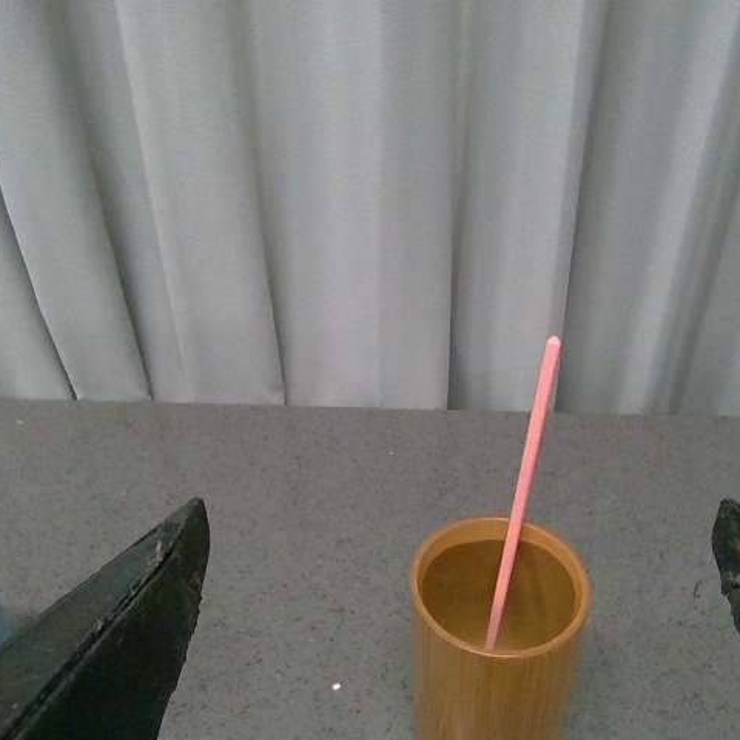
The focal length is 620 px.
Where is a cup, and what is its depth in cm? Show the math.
Pixel: (506, 692)
Edge pixels: (413, 628), (581, 628)
Span in pixels = 581 - 413 = 168 px
Real span ≈ 7.4 cm
Distance = focal length · real span / span in pixels = 620 · 7.4 / 168 = 27.3 cm
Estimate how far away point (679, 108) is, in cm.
50.8
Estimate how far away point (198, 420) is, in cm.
61.9
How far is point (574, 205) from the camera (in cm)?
53.2
